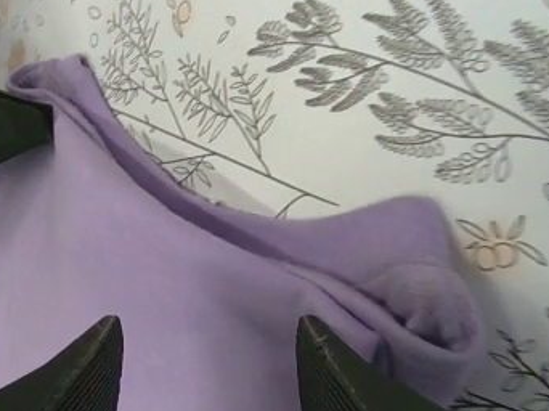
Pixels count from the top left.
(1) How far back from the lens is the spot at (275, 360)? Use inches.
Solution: Around 6.4 inches.
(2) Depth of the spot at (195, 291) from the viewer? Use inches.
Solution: Around 7.1 inches.
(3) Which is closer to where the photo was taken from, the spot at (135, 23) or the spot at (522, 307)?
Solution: The spot at (522, 307) is in front.
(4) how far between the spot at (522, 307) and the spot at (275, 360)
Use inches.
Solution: 2.5 inches or so.
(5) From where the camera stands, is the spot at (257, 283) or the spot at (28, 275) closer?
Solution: Should be the spot at (257, 283).
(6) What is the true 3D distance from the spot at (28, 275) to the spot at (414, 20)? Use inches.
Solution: About 7.5 inches.
